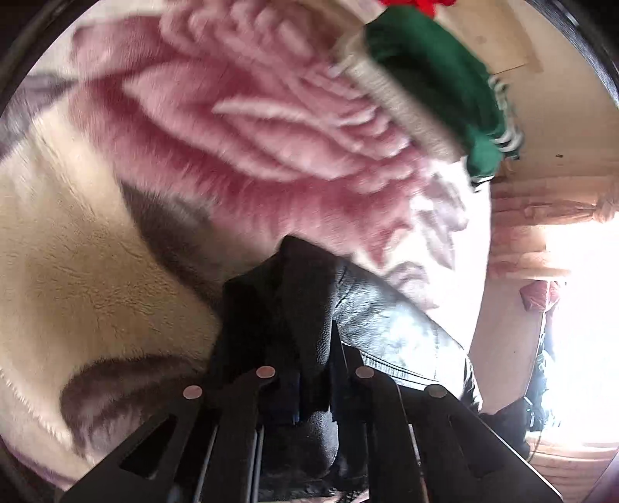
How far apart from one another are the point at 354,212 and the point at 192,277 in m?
0.173

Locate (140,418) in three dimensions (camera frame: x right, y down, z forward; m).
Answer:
(-0.134, 0.124, 0.121)

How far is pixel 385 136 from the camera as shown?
28.2 cm

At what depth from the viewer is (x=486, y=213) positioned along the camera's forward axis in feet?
1.943

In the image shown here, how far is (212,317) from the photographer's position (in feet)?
0.532

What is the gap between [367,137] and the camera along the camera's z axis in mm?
262

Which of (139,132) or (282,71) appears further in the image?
(282,71)

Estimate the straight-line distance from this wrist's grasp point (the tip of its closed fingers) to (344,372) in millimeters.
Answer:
46

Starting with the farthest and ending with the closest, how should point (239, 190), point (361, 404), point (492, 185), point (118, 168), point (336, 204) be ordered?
point (492, 185) → point (336, 204) → point (239, 190) → point (118, 168) → point (361, 404)

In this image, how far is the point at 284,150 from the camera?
0.198 meters

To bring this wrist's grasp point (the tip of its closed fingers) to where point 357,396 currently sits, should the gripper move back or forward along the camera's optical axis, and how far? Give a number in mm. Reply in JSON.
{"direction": "back", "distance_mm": 54}

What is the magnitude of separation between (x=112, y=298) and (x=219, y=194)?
11.0 centimetres

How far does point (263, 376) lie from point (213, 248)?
111mm

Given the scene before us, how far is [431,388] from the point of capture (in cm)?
6.7

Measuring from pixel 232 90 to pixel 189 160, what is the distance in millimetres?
78

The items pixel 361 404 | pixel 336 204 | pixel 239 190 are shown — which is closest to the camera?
pixel 361 404

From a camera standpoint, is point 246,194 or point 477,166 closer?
point 246,194

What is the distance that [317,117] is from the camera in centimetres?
21.6

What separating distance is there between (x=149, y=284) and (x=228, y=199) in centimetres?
8.6

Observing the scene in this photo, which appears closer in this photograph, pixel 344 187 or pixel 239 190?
pixel 239 190

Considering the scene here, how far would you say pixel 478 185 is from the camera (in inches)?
14.17

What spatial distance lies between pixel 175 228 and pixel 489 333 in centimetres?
146.6

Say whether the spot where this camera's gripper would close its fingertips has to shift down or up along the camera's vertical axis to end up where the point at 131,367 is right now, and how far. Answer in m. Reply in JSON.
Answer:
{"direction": "down", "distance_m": 0.042}

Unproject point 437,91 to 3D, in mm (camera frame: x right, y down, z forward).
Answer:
(177, -236, 225)

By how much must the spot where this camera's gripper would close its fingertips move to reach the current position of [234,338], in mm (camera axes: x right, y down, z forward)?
(-53, 19, 27)

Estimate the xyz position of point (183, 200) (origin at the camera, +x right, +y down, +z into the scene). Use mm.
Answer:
(-90, -45, 148)

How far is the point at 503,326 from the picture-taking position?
944 millimetres
